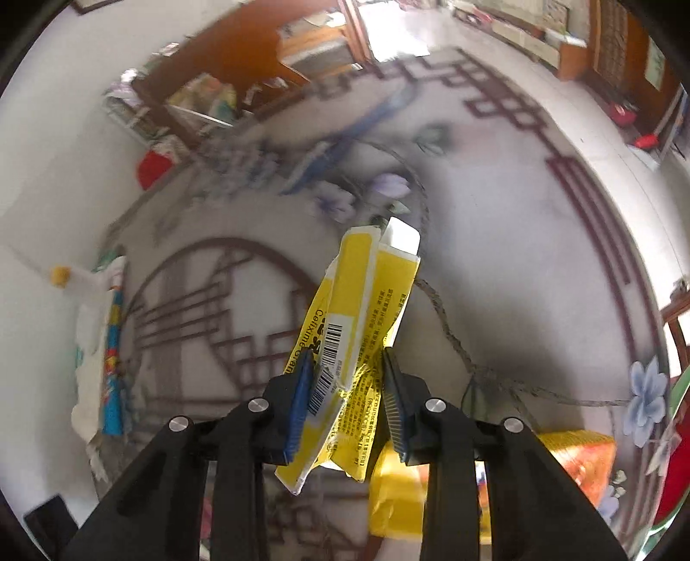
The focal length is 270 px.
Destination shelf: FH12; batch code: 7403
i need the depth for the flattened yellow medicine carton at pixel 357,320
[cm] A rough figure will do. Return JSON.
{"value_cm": 10}
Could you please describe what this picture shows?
A black two-fingered gripper is holding a crumpled yellow carton above a table surface decorated with flowers and dark lattice patterns, with a room visible in the background.
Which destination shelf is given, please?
The destination shelf is FH12.
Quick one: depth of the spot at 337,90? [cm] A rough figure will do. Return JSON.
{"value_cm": 28}
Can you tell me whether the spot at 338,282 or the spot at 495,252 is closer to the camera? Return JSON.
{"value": "spot at 338,282"}
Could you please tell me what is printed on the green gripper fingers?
The gripper fingers are black, not green.
